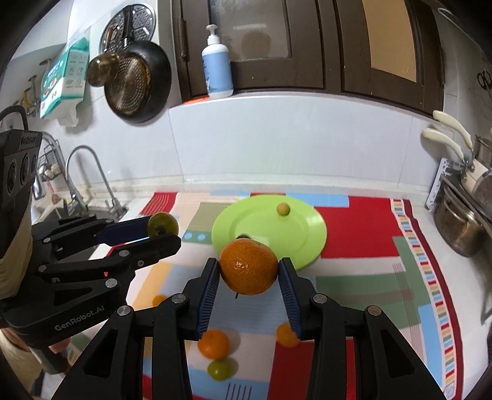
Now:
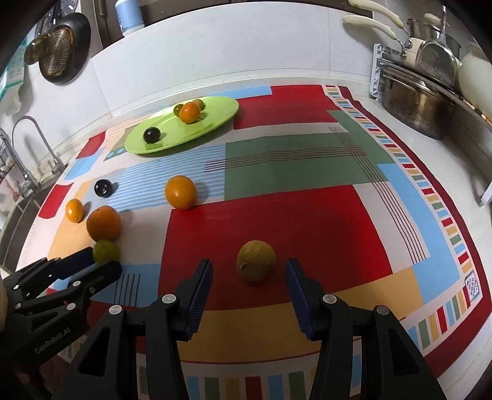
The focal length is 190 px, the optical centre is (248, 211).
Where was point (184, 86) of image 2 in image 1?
[267, 176]
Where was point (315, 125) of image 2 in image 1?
[383, 261]
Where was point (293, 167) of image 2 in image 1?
hidden
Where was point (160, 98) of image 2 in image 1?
[241, 182]
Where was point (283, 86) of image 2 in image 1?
[359, 198]
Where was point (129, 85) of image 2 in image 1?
[210, 156]
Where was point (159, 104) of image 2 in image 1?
[239, 188]
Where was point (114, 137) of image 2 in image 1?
[187, 207]
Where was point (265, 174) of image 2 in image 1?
hidden
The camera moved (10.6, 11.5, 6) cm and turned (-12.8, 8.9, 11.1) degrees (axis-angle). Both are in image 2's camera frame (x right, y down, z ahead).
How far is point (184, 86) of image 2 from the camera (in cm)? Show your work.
Match in image 1: (267, 176)
Lens distortion: too large to triangulate
Depth by eye: about 35.9 cm
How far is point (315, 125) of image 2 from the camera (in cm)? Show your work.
Match in image 1: (383, 261)
Lens distortion: too large to triangulate
Depth by eye: about 26.1 cm
